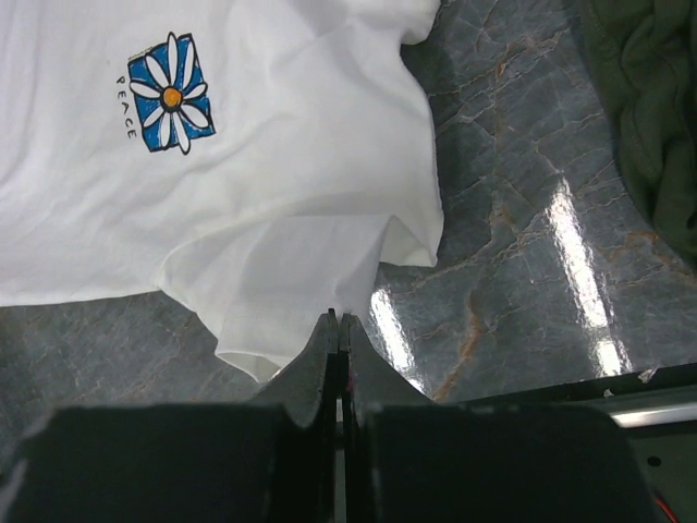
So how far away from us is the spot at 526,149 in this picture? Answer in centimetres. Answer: around 23.8 cm
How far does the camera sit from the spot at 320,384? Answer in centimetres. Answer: around 8.5 cm
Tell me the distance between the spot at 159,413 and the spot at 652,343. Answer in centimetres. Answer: around 27.4 cm
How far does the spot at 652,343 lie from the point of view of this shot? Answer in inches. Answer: around 9.2 in
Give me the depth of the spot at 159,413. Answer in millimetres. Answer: around 34 mm
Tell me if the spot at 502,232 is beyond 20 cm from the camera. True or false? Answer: true
